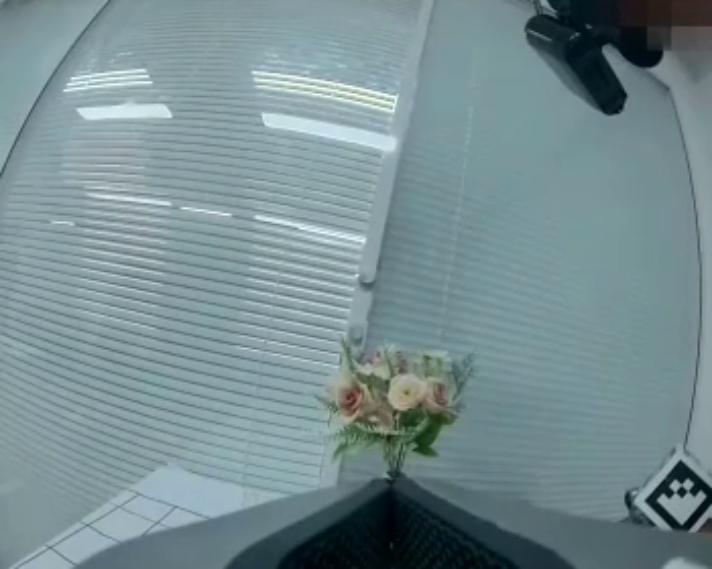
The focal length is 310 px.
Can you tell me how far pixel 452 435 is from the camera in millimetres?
560

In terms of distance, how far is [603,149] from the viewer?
735mm

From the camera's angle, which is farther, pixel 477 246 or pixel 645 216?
pixel 645 216

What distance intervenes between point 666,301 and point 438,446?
824 mm

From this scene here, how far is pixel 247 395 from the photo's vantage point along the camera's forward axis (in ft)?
1.81

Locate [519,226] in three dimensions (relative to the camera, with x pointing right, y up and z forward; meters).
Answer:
(0.377, 0.145, 0.658)

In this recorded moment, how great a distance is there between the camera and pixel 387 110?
0.69 meters

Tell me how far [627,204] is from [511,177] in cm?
41.4

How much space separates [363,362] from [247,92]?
0.71m

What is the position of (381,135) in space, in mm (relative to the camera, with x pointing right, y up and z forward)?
(52, 341, 676)

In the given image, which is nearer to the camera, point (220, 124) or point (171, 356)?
point (171, 356)

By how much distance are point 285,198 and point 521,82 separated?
75.3cm

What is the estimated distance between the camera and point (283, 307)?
588 millimetres

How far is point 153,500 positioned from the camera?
37.1cm

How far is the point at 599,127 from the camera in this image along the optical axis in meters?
0.75

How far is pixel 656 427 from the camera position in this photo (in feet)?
1.90

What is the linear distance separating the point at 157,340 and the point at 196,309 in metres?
0.10

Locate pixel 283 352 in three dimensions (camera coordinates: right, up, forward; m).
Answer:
(-0.139, -0.127, 0.571)

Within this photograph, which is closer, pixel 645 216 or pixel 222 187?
pixel 222 187

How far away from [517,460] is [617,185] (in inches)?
32.57

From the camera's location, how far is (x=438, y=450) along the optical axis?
553 mm
